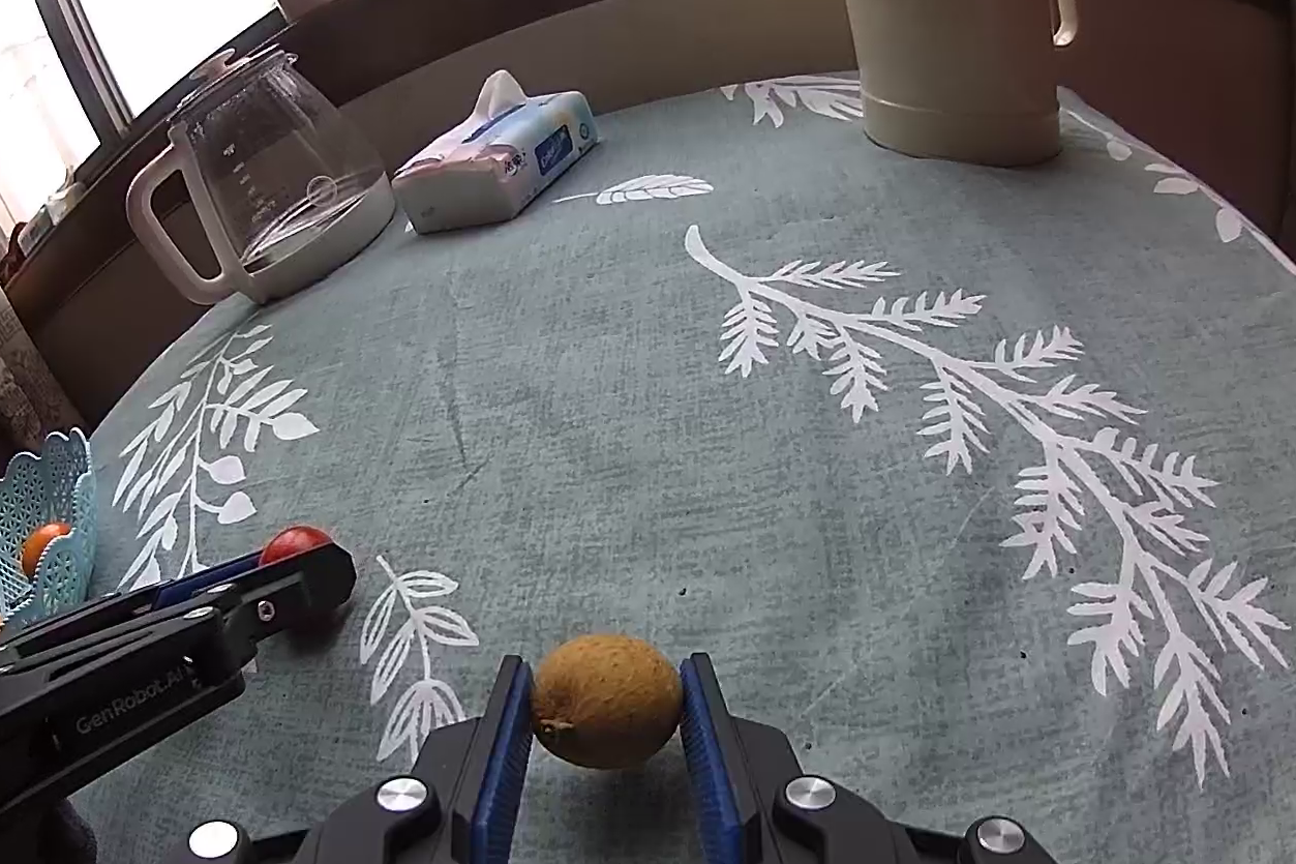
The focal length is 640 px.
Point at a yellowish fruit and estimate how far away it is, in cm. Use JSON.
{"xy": [602, 694], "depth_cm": 10.8}
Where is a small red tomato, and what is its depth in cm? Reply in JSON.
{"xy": [292, 540], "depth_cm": 18.1}
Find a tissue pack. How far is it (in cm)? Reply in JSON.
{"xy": [516, 143], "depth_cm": 35.1}
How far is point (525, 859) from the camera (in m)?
0.121
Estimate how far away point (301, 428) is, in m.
0.275
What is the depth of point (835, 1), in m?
0.412
